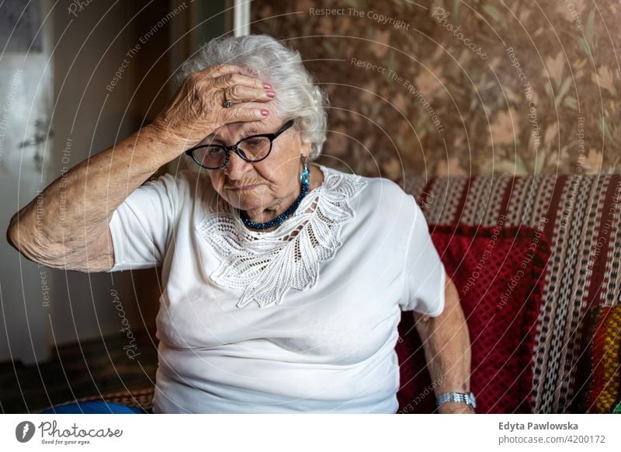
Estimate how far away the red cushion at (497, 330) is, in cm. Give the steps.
Endpoints: (475, 226), (476, 412)
Real span ≈ 33.5 cm
Apparent span = √((476 − 475)² + (412 − 226)²) = 186 px
Focal length ≈ 610 px
Distance from the camera = focal length × real span ÷ apparent span = 610 × 33.5 ÷ 186 = 109.9 cm
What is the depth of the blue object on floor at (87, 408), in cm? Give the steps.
Endpoints: (42, 411), (145, 411)
Real span ≈ 15.5 cm
Apparent span = 145 − 42 = 103 px
Distance from the camera = focal length × real span ÷ apparent span = 610 × 15.5 ÷ 103 = 91.8 cm
